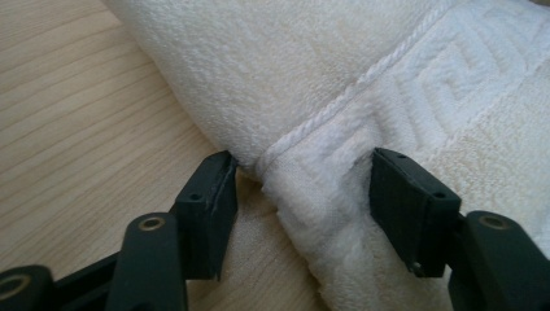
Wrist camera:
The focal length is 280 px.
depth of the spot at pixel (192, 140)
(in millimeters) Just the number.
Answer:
121
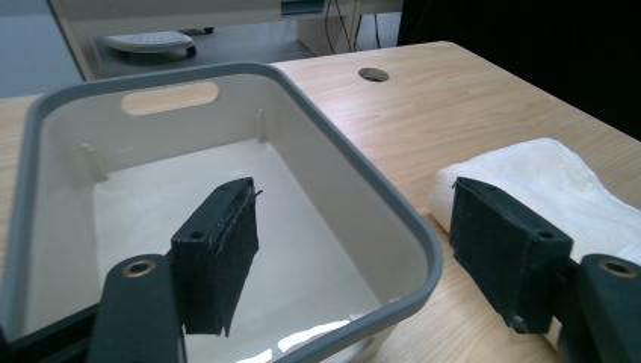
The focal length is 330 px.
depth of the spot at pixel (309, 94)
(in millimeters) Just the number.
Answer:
457
